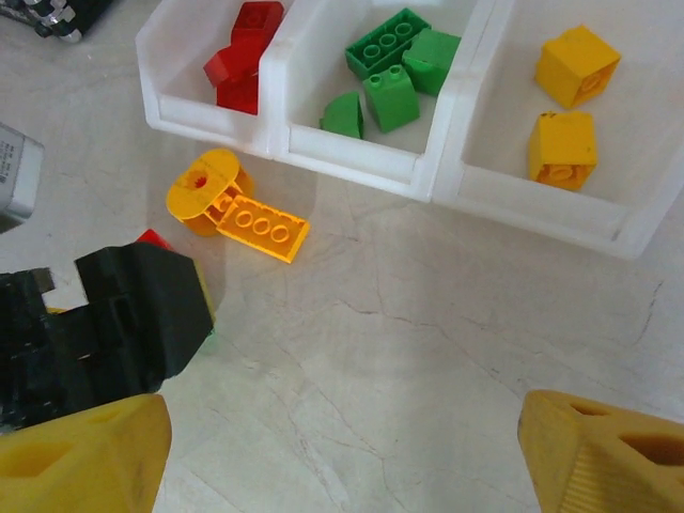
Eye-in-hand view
How far ahead along the tool axis is the white bins @ [354, 160] from the TCP? Answer: Around 21.3 cm.
Gripper-to-white bins @ [354, 160] alignment offset, please. Answer: Right by 0.9 cm and up by 0.7 cm.
